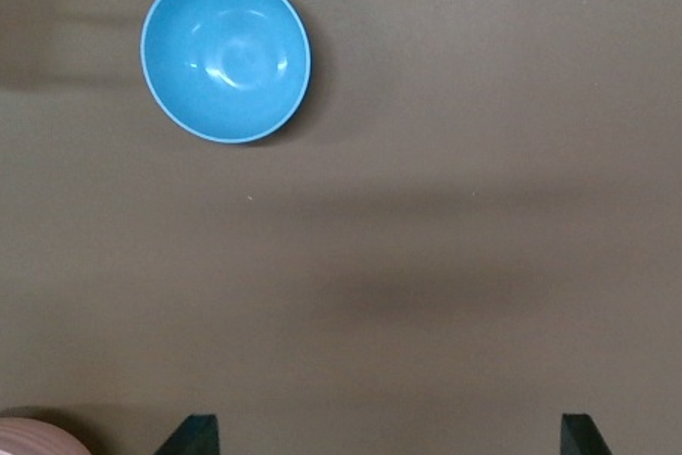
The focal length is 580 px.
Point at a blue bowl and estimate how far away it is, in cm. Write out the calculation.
Pixel: (226, 52)
Opposite edges: (141, 55), (309, 55)
Size in the image = 309 - 141 = 168 px
True size ≈ 13.3 cm
Distance = focal length · true size / size in the image = 580 · 13.3 / 168 = 45.9 cm
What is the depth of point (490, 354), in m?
0.569
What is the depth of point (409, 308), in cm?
55.8
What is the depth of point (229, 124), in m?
0.490
